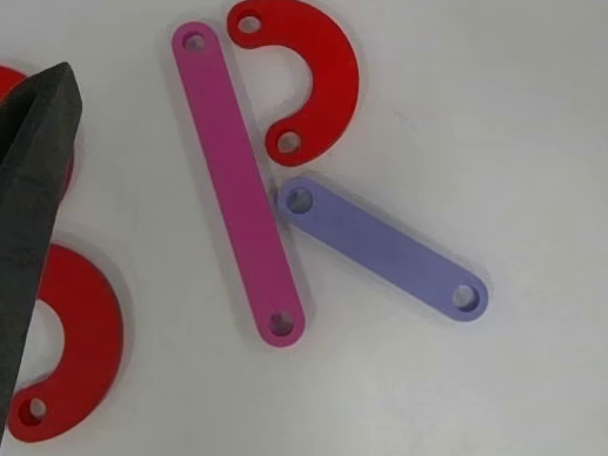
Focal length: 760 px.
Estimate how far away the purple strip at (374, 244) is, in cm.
28.4
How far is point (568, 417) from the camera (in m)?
0.277
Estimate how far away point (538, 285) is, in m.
0.287
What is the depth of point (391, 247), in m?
0.285
